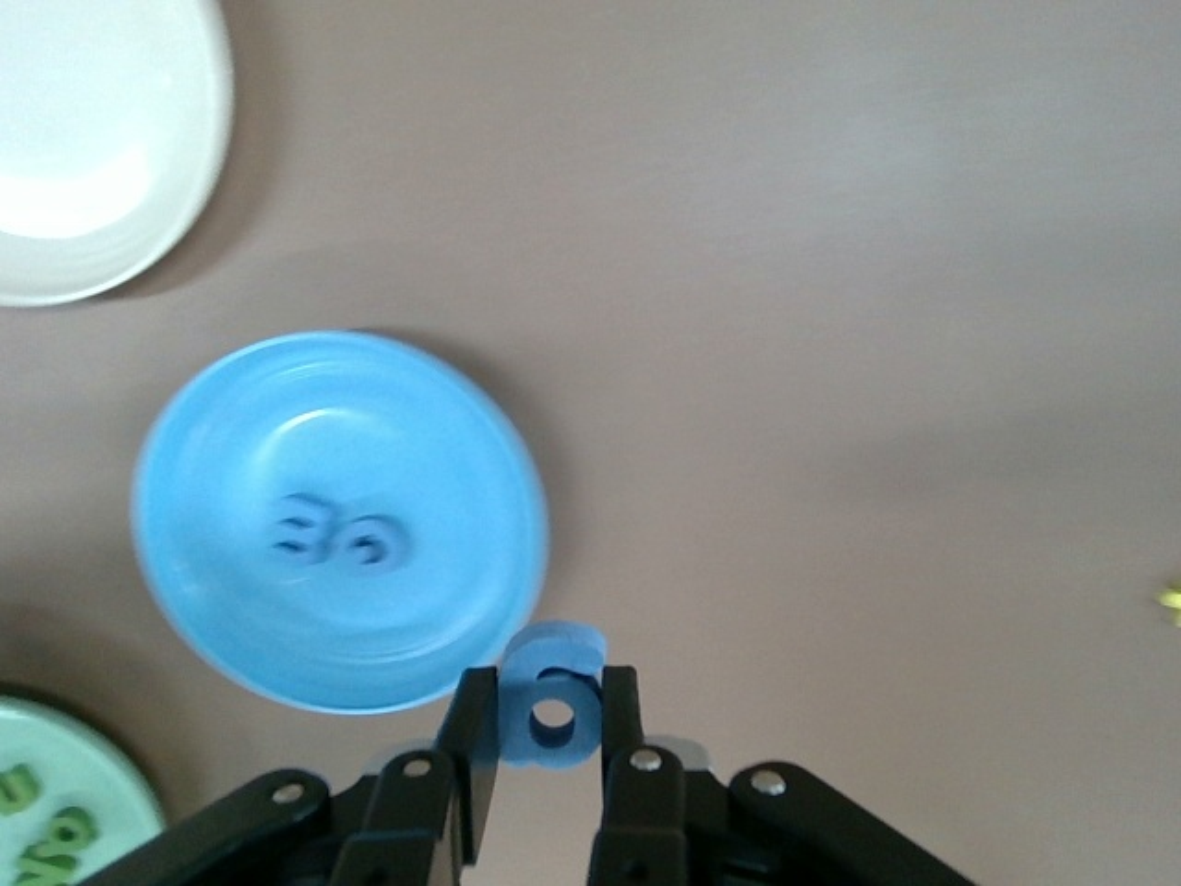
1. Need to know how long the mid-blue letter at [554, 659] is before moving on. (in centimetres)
3.1 centimetres.
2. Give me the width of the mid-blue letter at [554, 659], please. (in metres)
0.021 metres.
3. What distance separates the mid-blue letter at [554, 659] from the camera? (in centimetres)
14.6 centimetres.
